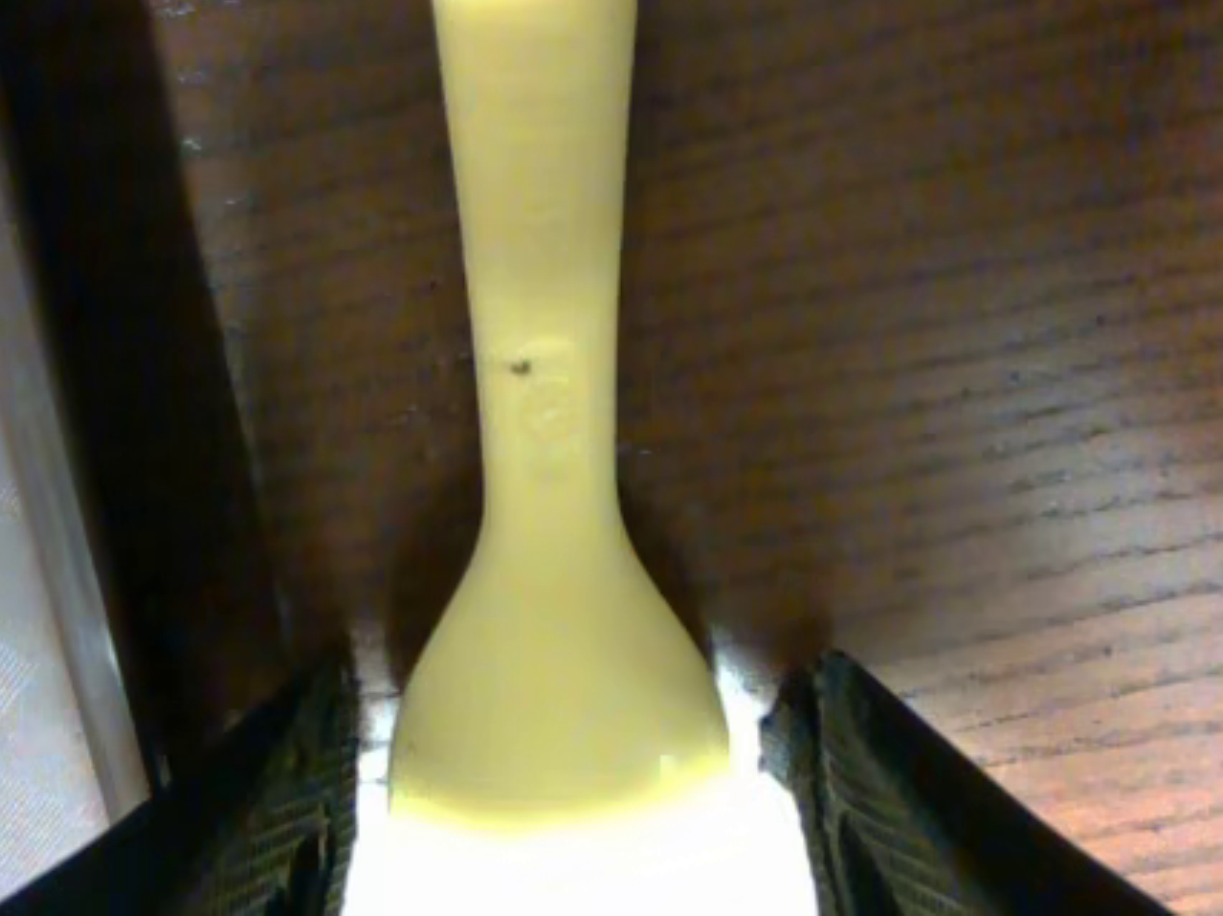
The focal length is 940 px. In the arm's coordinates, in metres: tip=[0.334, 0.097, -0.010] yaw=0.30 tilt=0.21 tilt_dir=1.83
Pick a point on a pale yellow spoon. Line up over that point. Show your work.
Pale yellow spoon: at (558, 719)
Where the gripper would land: (557, 737)
Error right in the picture ≈ 0.000 m
Error up in the picture ≈ 0.007 m
Picture right, in the arm's axes = (cos(yaw), sin(yaw)) = (cos(0.30), sin(0.30)) = (0.955, 0.296)
Picture up, in the arm's axes = (-sin(yaw), cos(yaw)) = (-0.296, 0.955)
Move = error right * picture right + error up * picture up = 0.000 * (0.955, 0.296) + 0.007 * (-0.296, 0.955) = (-0.002, 0.007) m
Target = tip + move = (0.334, 0.097) + (-0.002, 0.007) = (0.332, 0.104) m
Distance to move = sqrt((-0.002)^2 + 0.007^2) = 0.007 m
Already lined up (within 0.02 m)? 0.007 < 0.02, so yes
